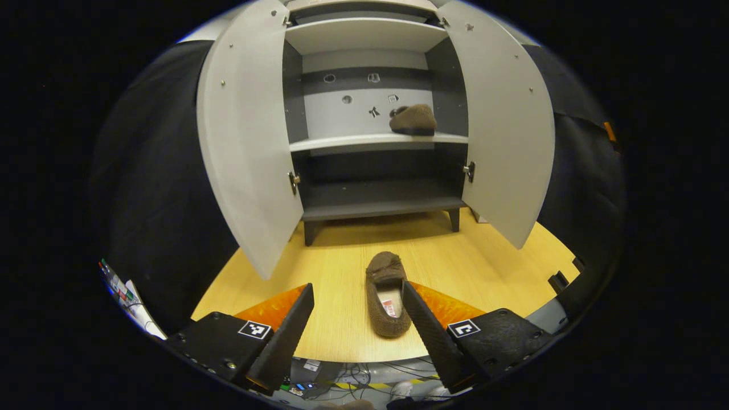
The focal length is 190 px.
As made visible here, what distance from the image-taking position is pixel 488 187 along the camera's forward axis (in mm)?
338

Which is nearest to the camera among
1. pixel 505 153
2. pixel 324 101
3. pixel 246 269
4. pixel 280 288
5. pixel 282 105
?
pixel 505 153

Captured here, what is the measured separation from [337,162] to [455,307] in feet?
2.092

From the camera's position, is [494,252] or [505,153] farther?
[494,252]

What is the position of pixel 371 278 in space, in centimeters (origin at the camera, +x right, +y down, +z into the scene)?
(1.5, 14.2, 30.1)

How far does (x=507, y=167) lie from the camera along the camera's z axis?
0.267 meters

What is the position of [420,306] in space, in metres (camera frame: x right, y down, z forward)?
(0.039, 0.075, 0.103)

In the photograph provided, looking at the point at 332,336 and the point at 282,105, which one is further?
the point at 282,105

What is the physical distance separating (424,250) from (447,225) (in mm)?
157

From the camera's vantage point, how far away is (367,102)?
568 mm

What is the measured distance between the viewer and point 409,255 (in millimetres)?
429

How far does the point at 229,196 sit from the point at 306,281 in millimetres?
288

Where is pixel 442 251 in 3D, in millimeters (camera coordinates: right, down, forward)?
(206, 127, 425)

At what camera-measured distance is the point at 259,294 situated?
32.4 cm

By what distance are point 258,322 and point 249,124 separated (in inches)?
10.68

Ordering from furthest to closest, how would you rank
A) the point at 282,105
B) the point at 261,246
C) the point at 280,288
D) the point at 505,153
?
the point at 280,288
the point at 282,105
the point at 505,153
the point at 261,246

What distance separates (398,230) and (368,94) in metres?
0.560

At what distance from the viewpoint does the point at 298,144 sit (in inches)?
14.20

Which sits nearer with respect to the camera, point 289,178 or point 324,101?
point 289,178

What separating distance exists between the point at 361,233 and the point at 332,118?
0.481m

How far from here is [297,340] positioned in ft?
0.273

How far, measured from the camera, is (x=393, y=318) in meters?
0.226

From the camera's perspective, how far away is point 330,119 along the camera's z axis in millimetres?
596
